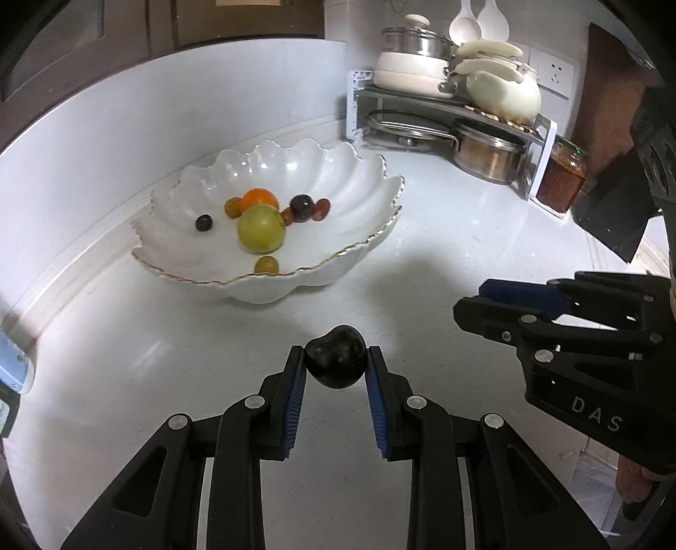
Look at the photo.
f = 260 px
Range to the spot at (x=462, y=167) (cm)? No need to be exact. The spot at (x=462, y=167) is at a depth of 43 cm.
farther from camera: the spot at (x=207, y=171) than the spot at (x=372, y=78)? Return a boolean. false
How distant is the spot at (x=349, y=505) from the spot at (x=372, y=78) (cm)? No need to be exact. In the real scene, the spot at (x=372, y=78) and the spot at (x=349, y=505) are separated by 68 cm, point to point.
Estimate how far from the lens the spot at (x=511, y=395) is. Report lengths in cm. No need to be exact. The camera is separated from the spot at (x=511, y=395) by 16 cm.
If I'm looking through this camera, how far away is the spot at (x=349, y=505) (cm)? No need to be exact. The spot at (x=349, y=505) has a depth from the camera of 12 cm.
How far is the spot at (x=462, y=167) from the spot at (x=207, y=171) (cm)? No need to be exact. The distance separating the spot at (x=462, y=167) and the spot at (x=207, y=171) is roughly 46 cm.
